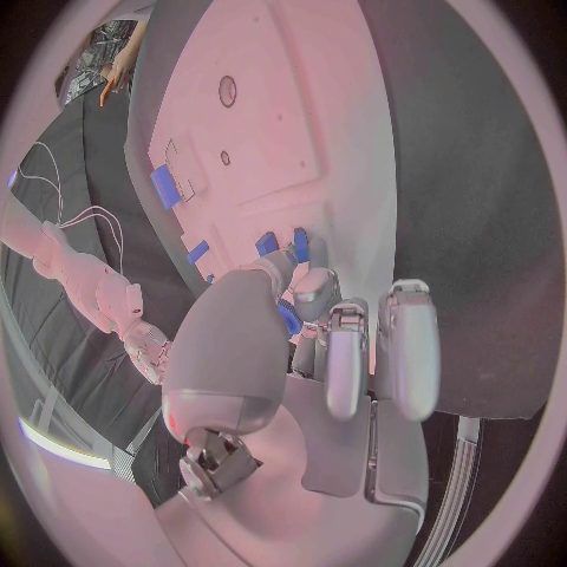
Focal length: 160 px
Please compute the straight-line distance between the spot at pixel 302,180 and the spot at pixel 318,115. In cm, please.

4.0 cm

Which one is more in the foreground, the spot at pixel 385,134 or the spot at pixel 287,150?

The spot at pixel 385,134

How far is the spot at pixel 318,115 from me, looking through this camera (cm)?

8.3 cm

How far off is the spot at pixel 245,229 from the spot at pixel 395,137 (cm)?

16.6 cm

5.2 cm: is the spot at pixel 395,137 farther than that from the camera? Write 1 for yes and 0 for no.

1

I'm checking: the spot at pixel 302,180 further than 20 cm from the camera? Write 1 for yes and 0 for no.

0

